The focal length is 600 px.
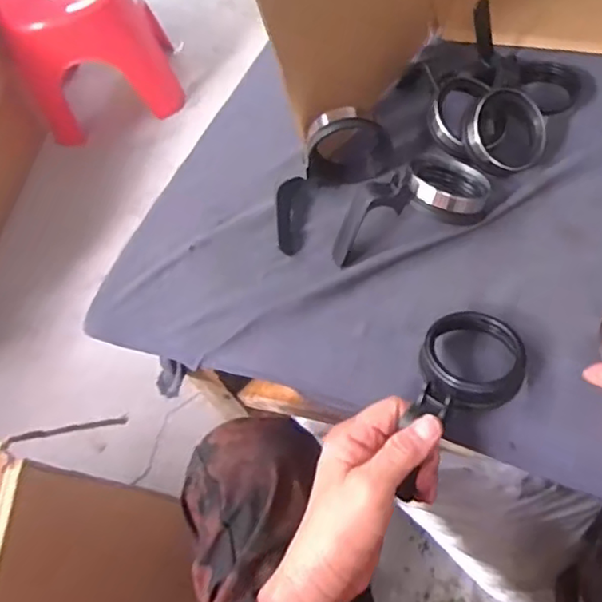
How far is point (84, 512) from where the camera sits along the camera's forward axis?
0.662 m

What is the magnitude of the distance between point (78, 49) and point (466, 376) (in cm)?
126.4

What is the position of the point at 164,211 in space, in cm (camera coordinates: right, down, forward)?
(-11.2, -8.3, 56.2)

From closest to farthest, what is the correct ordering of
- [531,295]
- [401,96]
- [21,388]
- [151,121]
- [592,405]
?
[592,405]
[531,295]
[401,96]
[21,388]
[151,121]

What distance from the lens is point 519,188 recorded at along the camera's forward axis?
474 mm

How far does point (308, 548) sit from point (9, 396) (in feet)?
2.784

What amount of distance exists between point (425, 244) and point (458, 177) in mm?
65

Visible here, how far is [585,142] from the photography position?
48.7cm

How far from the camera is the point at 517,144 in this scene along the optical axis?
19.40 inches

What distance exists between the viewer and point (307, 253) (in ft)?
1.653

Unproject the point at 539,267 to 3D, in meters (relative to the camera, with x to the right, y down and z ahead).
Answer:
(0.186, -0.026, 0.439)

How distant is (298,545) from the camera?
36.7 cm

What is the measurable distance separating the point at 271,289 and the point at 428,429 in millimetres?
180

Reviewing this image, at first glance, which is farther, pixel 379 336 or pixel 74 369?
pixel 74 369

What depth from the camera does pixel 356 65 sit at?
53.1cm

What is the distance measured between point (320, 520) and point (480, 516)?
0.351 meters

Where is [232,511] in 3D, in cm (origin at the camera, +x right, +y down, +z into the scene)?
(-4.0, 14.4, 46.9)

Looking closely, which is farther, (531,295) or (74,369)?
(74,369)

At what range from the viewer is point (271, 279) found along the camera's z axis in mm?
492

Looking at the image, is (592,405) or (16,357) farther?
(16,357)

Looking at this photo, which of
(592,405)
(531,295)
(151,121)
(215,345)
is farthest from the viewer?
(151,121)

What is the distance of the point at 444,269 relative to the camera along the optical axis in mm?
462

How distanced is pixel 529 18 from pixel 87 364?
86.8cm
